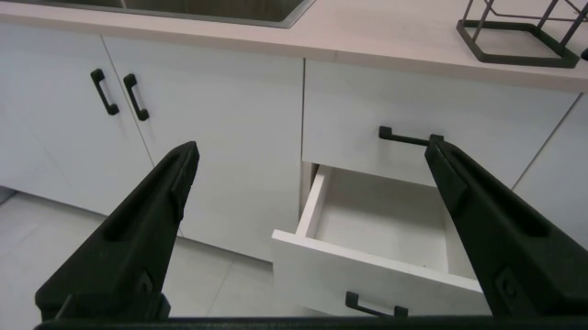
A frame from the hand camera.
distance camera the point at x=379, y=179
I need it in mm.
796
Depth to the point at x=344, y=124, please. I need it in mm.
522
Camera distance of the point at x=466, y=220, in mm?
104
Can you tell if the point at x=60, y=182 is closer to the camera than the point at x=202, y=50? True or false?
False
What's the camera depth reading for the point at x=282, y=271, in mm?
529
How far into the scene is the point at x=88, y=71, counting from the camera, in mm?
613
